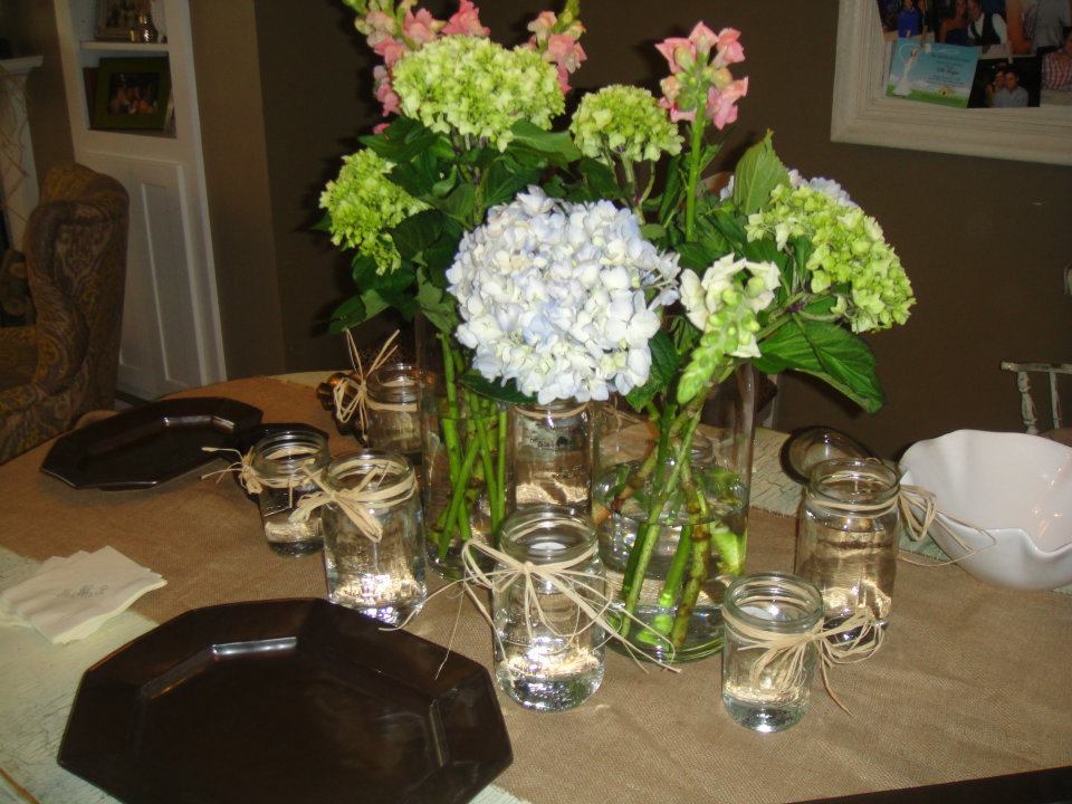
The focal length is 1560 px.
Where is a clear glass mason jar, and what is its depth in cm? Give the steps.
Position in the image: (549, 620)
Endpoints: (547, 709), (549, 506)
Size in pixels = sqrt((549 - 547)^2 + (709 - 506)^2) = 203 px
Real size ≈ 14.5 cm
Distance = focal length * real size / size in pixels = 1560 * 14.5 / 203 = 111.4 cm
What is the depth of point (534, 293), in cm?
97.4
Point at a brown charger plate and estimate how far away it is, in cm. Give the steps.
Position in the image: (149, 443)
Endpoints: (41, 470), (262, 414)
Size in pixels = sqrt((262 - 41)^2 + (470 - 414)^2) = 228 px
Real size ≈ 22.5 cm
Distance = focal length * real size / size in pixels = 1560 * 22.5 / 228 = 153.9 cm
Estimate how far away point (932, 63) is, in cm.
221.4
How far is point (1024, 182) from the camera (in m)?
2.174
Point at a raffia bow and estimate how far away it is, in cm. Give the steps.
Position in the image: (801, 644)
Endpoints: (738, 649), (881, 644)
Size in pixels = sqrt((881 - 738)^2 + (649 - 644)^2) = 143 px
Real size ≈ 9.9 cm
Distance = focal length * real size / size in pixels = 1560 * 9.9 / 143 = 108.0 cm
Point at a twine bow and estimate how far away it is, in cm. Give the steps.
Position in the image: (553, 578)
Endpoints: (437, 590), (671, 645)
Size in pixels = sqrt((671 - 437)^2 + (645 - 590)^2) = 240 px
Real size ≈ 16.6 cm
Distance = focal length * real size / size in pixels = 1560 * 16.6 / 240 = 107.9 cm
